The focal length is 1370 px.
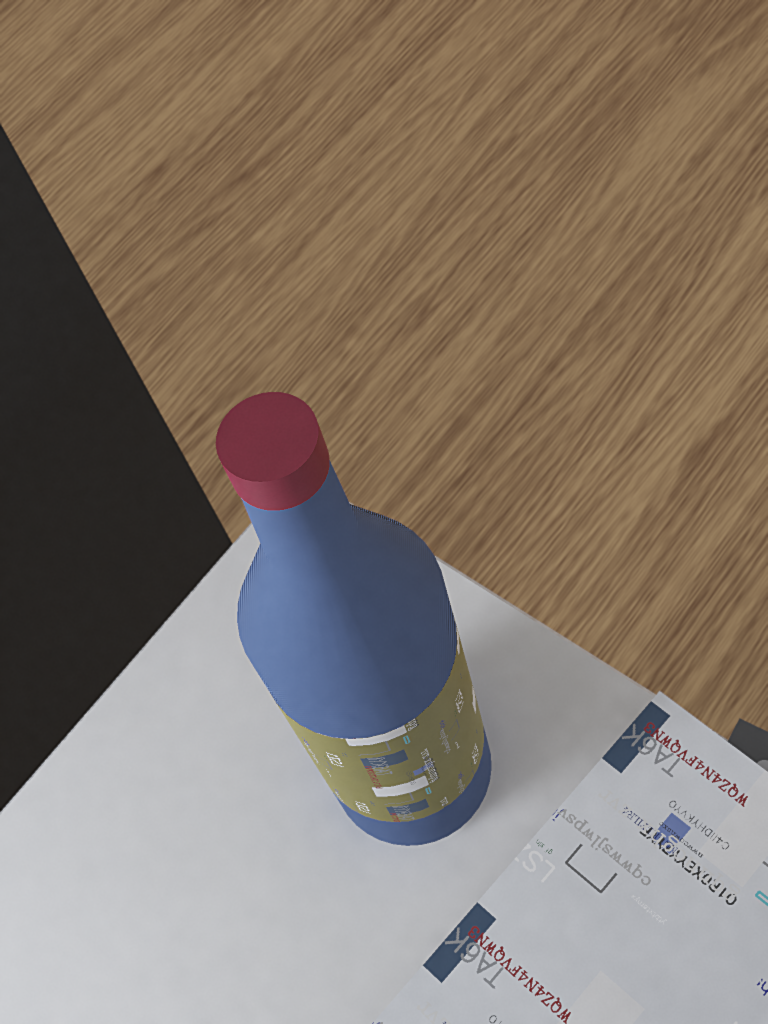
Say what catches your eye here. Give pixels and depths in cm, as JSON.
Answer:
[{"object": "bottle", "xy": [353, 633], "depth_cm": 45.3}]

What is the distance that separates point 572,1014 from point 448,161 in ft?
5.065

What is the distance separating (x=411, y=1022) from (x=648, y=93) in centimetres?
163.0

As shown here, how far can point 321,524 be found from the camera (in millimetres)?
413

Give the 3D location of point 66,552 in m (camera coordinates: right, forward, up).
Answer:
(-0.202, 0.870, -0.026)

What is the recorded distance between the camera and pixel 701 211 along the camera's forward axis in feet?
6.018

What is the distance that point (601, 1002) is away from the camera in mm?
574

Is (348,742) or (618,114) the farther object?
(618,114)

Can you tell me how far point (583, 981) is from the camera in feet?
1.901

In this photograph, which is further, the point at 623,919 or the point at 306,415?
the point at 623,919

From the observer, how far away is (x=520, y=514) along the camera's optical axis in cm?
166.0

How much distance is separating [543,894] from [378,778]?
109 mm

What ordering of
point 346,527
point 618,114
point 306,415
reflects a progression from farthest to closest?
point 618,114 > point 346,527 > point 306,415

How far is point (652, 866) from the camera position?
0.598 meters

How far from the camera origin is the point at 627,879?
59.7 centimetres

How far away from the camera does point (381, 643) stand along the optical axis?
0.460 metres

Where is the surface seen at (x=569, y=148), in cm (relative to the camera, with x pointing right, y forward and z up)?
(26.0, 192.2, 51.0)

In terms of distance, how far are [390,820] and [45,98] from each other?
1805mm
